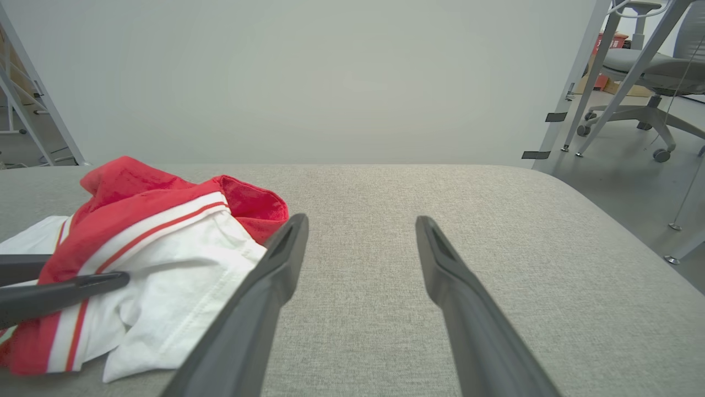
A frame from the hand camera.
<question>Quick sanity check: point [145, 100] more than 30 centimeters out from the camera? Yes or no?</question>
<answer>Yes</answer>
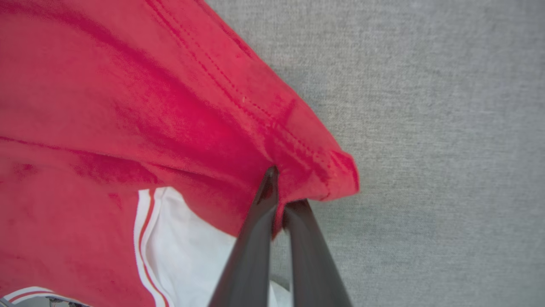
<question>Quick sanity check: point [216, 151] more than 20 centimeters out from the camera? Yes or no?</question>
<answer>No</answer>
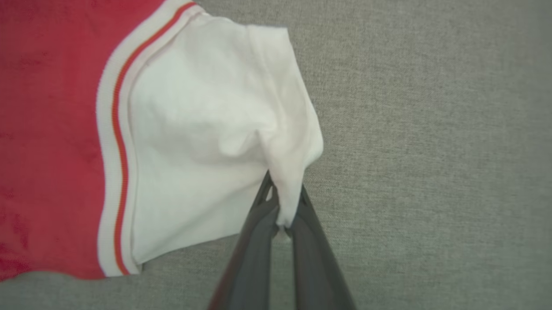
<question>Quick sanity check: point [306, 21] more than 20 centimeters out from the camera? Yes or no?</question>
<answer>No</answer>
